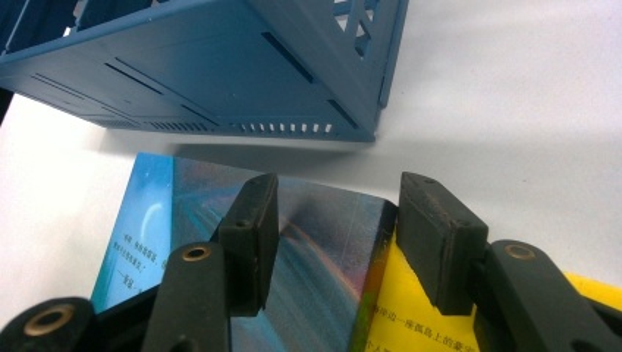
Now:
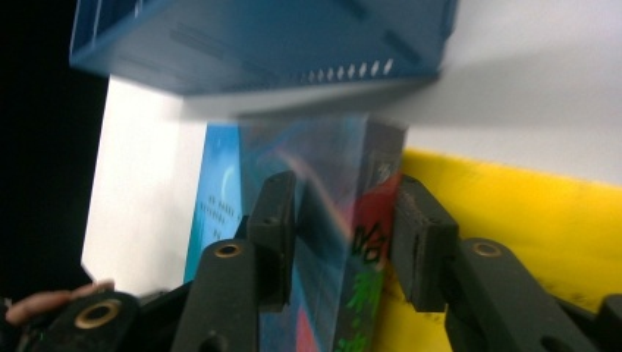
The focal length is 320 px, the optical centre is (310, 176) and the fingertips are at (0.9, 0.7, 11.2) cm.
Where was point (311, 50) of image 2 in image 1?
[255, 104]
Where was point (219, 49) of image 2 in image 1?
[157, 88]
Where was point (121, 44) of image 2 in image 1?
[38, 64]
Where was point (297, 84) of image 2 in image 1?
[238, 133]
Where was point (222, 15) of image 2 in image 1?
[166, 56]
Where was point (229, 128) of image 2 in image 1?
[162, 160]
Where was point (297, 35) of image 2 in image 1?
[243, 88]
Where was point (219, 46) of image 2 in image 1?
[157, 86]
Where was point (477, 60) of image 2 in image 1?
[407, 135]
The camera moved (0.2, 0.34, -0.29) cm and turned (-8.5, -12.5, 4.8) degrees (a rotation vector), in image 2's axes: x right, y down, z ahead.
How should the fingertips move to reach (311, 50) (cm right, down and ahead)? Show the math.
Same point in image 1: (255, 104)
Lens distortion: small
With the camera's turn undone = (255, 104) rotated by (8.5, 12.5, -4.8) degrees = (317, 56)
Shift in x = 317 - 311 = 6 px, too small to triangulate
Depth by eye: about 12.6 cm
Right of the camera = (x - centre x) * depth / focal length = (311 - 310) * 12.6 / 320 = 0.0 cm
Down from the camera = (y - centre y) * depth / focal length = (50 - 176) * 12.6 / 320 = -5.0 cm
Offset = (right, down, depth) - fingertips = (0.0, -5.0, 12.6) - (0.9, 0.7, 11.2) = (-0.9, -5.7, 1.4) cm
Between the fingers? no
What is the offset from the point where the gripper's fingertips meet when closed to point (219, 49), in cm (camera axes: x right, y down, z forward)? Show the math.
Same point in image 1: (157, 88)
Lens distortion: small
With the camera's turn undone = (157, 88) rotated by (8.5, 12.5, -4.8) degrees = (222, 54)
Shift in y = 54 - 49 = 5 px, too small to triangulate
Depth by eye: about 14.3 cm
Right of the camera = (x - centre x) * depth / focal length = (219 - 310) * 14.3 / 320 = -4.1 cm
Down from the camera = (y - centre y) * depth / focal length = (49 - 176) * 14.3 / 320 = -5.7 cm
Offset = (right, down, depth) - fingertips = (-4.1, -5.7, 14.3) - (0.9, 0.7, 11.2) = (-5.0, -6.4, 3.1) cm
Between the fingers? no
